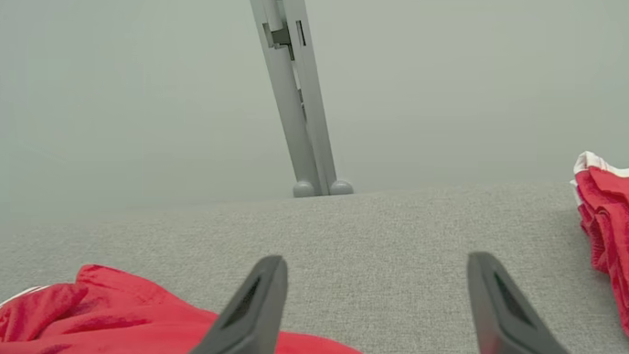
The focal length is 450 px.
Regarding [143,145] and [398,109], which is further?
[143,145]

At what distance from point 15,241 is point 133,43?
1.237 ft

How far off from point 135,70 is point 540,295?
2.360 feet

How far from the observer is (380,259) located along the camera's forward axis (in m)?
0.348

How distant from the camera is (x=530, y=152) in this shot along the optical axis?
27.32 inches

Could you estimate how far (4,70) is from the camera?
2.757 ft

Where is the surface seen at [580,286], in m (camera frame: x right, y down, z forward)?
(0.177, 0.073, 0.280)

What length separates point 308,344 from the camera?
223 millimetres

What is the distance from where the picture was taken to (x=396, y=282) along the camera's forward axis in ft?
1.044

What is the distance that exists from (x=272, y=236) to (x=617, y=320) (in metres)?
0.279

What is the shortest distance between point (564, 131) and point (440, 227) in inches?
16.28

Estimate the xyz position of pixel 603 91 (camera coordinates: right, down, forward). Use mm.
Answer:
(418, -125, 631)

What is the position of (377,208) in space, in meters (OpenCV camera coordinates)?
(0.061, 0.031, 0.434)

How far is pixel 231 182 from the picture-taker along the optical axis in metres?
0.853

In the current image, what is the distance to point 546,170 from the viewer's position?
700mm

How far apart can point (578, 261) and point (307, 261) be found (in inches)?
8.05

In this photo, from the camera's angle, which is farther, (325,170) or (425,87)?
(325,170)

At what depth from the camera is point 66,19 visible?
0.777m

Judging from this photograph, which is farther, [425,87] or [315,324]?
[425,87]

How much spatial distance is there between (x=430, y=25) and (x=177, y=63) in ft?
1.311

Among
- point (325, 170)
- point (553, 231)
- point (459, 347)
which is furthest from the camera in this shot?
point (325, 170)

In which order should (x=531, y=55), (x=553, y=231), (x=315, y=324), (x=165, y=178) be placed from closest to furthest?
(x=315, y=324) → (x=553, y=231) → (x=531, y=55) → (x=165, y=178)

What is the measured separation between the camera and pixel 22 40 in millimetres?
807
